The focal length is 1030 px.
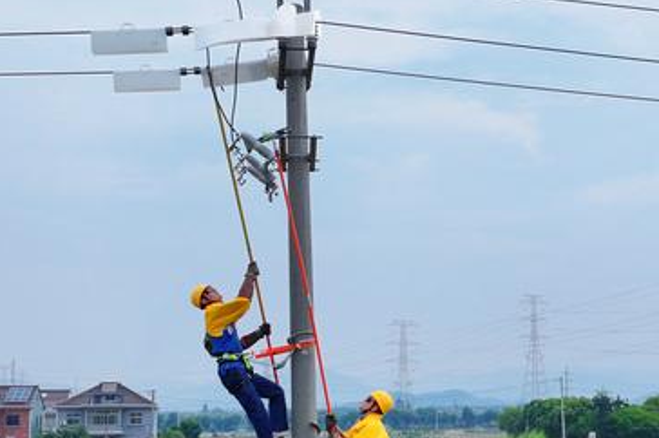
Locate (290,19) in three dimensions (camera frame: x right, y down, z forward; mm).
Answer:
(-289, -1510, 7932)

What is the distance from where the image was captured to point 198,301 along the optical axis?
31.1 feet

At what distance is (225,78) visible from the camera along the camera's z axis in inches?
341

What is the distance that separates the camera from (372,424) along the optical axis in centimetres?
891

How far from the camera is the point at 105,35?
8568mm

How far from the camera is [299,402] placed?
802 cm

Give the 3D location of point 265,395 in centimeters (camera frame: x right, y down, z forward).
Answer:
(-58, 161, 927)

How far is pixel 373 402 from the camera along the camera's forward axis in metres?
8.98

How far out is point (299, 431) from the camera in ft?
26.0

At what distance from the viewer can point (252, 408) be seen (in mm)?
9036

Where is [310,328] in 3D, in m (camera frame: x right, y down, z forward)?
(-0.15, 0.87, 8.09)

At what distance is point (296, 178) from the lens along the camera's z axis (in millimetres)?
8181
